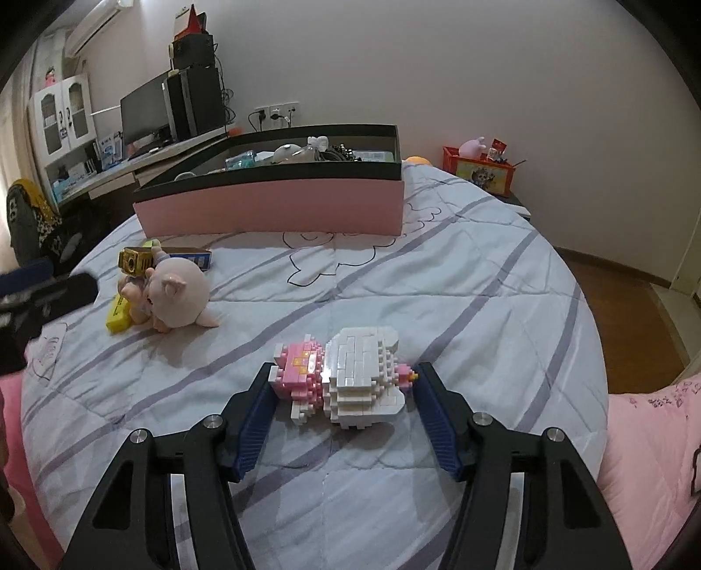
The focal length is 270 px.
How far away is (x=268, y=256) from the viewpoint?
18.9 cm

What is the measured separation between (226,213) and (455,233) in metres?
0.193

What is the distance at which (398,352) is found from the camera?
123 mm

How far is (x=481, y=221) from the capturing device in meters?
0.214

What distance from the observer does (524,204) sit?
4.003 ft

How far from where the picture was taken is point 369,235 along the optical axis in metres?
0.201

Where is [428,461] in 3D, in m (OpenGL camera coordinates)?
(0.031, -0.060, -0.085)

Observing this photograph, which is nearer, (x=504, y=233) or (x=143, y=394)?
(x=143, y=394)

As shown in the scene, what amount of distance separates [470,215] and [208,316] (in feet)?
0.745

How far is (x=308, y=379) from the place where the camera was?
0.095 m

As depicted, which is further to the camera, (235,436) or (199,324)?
(199,324)

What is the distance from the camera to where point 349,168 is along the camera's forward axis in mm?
174

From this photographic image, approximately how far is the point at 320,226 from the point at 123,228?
0.292 metres

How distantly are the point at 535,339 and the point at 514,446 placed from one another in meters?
0.081

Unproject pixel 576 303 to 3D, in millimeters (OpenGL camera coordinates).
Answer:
(162, -2, -138)

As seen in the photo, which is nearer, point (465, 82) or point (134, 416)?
point (134, 416)

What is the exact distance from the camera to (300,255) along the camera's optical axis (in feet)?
0.606

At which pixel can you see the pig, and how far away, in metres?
(178,298), 0.119 metres
